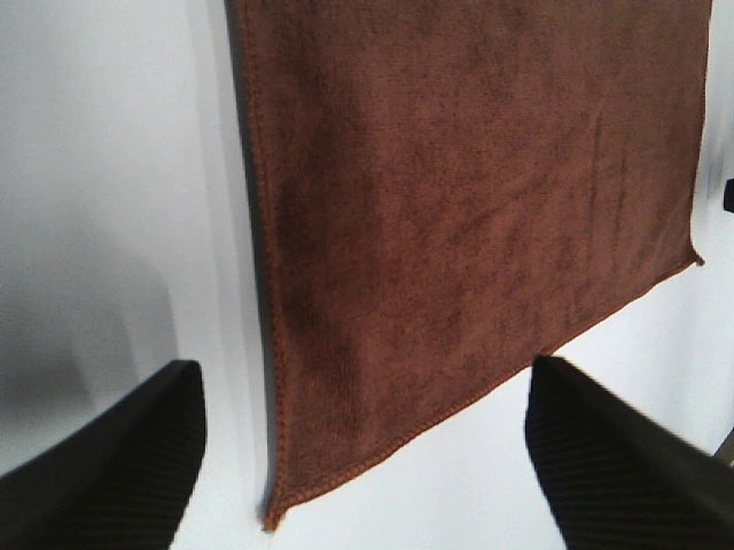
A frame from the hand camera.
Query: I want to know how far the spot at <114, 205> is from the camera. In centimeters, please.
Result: Its depth is about 11.7 centimeters.
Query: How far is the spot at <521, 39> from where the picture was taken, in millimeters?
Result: 206 millimeters, roughly.
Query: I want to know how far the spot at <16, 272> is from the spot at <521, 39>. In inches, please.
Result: Somewhere around 7.0 inches.
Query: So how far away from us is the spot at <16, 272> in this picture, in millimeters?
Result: I'd estimate 107 millimeters.
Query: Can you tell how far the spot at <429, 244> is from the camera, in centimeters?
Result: Somewhere near 18.9 centimeters.
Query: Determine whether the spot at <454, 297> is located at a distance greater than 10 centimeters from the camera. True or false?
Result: true
